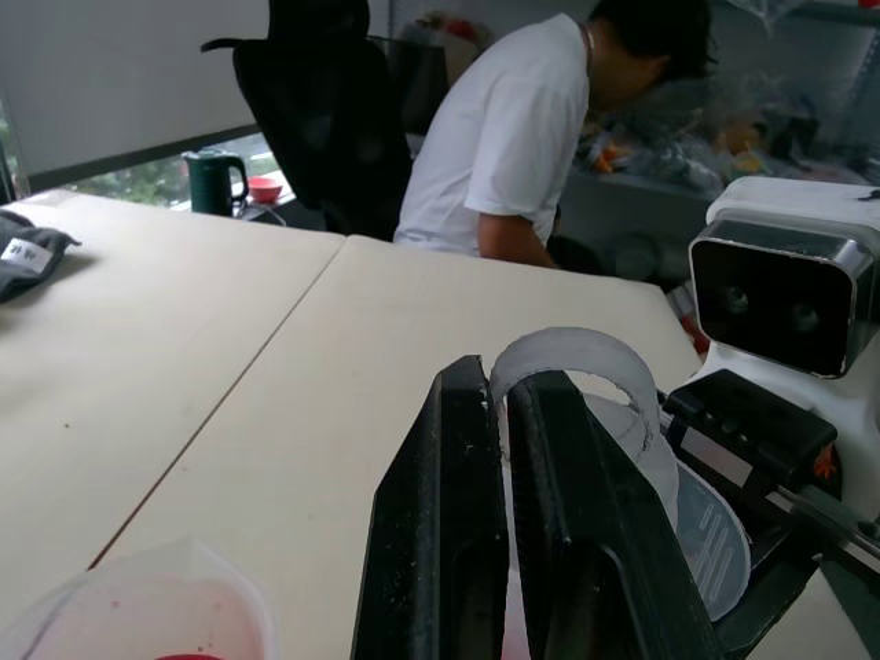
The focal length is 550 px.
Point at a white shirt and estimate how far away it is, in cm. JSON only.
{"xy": [497, 154], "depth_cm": 82.1}
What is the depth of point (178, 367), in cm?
38.8
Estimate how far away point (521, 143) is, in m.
0.815
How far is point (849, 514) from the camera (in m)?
0.131
